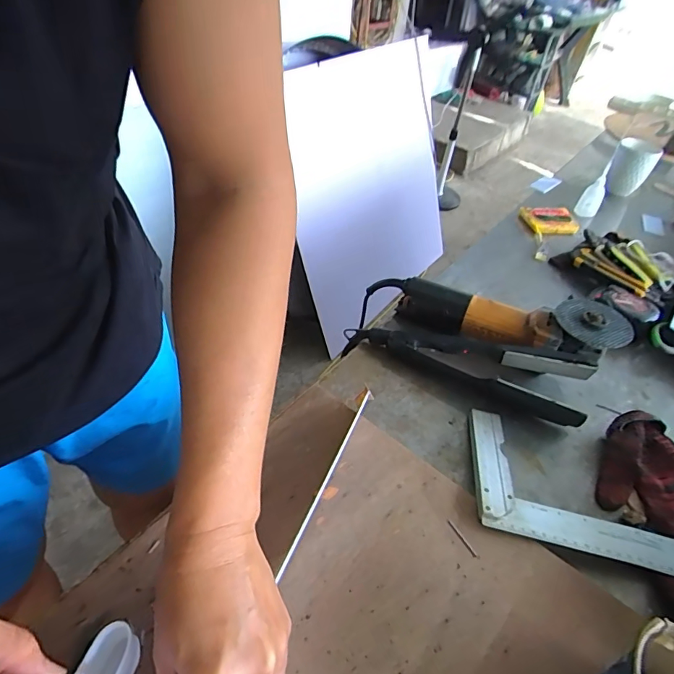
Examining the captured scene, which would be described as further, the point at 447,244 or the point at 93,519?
the point at 447,244

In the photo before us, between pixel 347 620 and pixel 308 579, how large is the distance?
0.143ft

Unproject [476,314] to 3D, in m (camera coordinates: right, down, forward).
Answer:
(0.182, -0.030, 0.599)

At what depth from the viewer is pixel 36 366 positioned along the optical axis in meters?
0.413

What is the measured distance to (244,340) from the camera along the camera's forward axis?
303 millimetres

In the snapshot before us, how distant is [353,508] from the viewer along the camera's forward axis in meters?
0.435

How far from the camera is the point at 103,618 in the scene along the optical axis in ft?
1.146

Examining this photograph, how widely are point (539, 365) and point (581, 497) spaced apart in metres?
0.151

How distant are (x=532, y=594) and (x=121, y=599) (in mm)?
337

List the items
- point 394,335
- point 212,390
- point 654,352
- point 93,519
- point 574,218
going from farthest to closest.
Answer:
point 93,519 > point 574,218 > point 654,352 > point 394,335 > point 212,390

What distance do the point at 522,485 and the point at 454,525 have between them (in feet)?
0.339

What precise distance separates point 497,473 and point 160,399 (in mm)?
406

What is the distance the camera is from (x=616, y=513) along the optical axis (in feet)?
1.543

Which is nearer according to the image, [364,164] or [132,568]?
[132,568]

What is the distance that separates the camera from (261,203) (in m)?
0.293

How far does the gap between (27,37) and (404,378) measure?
483 millimetres

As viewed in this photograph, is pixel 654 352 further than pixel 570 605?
Yes

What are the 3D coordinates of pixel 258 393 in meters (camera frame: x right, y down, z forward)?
(-0.054, 0.039, 0.316)

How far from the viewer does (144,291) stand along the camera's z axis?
505 mm

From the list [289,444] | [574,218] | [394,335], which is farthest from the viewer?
[574,218]

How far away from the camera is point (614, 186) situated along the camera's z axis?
0.988 m

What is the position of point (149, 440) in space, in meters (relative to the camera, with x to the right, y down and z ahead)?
(-0.247, 0.136, 0.602)

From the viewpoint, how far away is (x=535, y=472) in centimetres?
49.9
